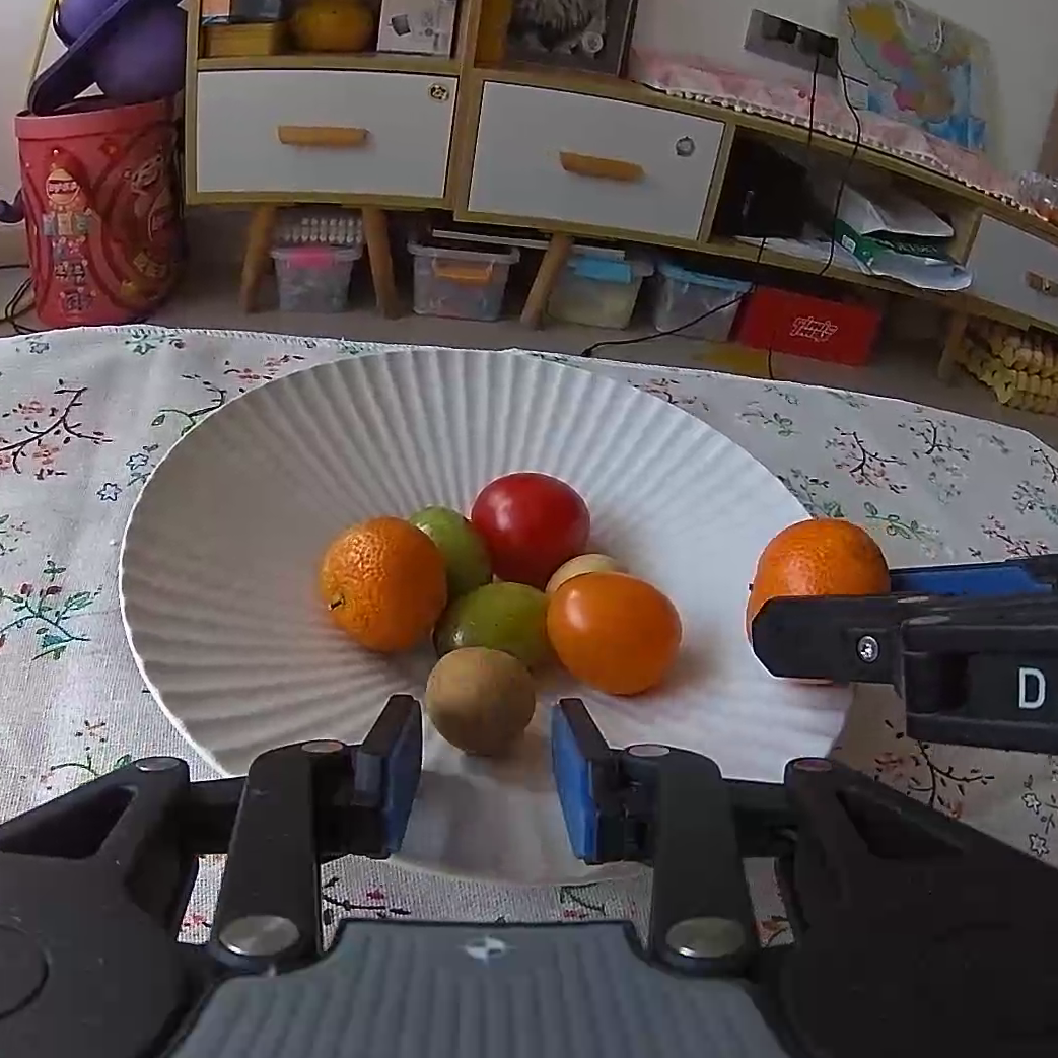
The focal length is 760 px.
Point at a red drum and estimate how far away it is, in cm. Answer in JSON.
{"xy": [97, 212], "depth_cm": 91.8}
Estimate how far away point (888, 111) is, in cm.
111.2
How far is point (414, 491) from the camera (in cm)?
25.9
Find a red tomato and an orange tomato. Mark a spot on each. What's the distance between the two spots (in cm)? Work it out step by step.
Red tomato: pixel (531, 530), depth ≈ 23.0 cm
Orange tomato: pixel (612, 631), depth ≈ 19.3 cm
Difference in the image plane ≈ 3.3 cm
Depth difference = 23.0 - 19.3 = 3.7 cm
Distance = sqrt(difference in the image plane^2 + depth difference^2) = sqrt(3.3^2 + 3.7^2) = 5.0 cm
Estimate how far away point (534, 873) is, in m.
0.129
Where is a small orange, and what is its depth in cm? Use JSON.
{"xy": [384, 582], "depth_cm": 19.4}
